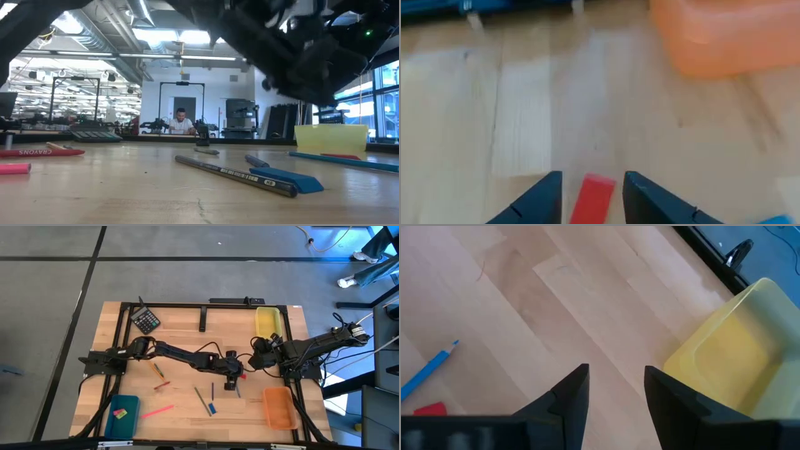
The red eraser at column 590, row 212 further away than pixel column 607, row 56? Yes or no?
No
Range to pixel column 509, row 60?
Looks like 26.8 centimeters.
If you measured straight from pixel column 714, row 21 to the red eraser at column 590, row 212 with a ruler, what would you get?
My estimate is 14.1 centimeters.
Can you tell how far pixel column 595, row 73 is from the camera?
Around 25.2 centimeters.
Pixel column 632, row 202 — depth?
Maybe 9.1 centimeters.
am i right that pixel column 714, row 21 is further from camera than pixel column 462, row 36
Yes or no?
No
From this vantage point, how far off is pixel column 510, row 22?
It's roughly 29.9 centimeters from the lens.
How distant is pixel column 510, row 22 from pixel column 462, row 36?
I get 5.2 centimeters.
